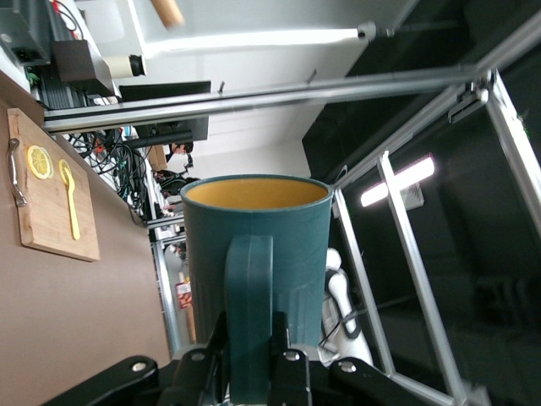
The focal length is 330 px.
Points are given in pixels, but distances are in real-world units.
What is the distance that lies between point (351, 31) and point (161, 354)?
3.57m

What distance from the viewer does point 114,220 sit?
113.1 cm

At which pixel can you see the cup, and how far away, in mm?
[296, 244], 143 mm

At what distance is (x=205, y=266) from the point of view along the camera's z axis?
0.15 meters

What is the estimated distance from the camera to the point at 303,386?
94 mm

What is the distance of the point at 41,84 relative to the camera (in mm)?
697

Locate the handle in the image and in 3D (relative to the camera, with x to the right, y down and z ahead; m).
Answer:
(249, 296), at (-0.009, 0.034, 0.123)

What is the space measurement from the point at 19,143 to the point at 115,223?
0.63 m

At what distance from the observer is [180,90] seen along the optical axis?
3.881 feet

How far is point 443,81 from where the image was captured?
0.94m

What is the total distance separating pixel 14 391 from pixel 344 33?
394.9 cm

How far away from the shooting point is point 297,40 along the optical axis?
3.48 meters

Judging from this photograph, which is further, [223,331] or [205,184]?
[205,184]

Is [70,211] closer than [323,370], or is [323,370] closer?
[323,370]

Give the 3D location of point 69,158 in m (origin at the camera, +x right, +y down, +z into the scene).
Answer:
(-0.474, -0.112, 0.757)

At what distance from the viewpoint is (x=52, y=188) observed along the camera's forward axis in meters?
0.62

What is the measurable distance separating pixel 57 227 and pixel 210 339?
60.9cm

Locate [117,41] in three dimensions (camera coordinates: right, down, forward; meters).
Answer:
(-1.232, -1.305, 2.576)

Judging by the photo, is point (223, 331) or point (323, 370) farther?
point (223, 331)
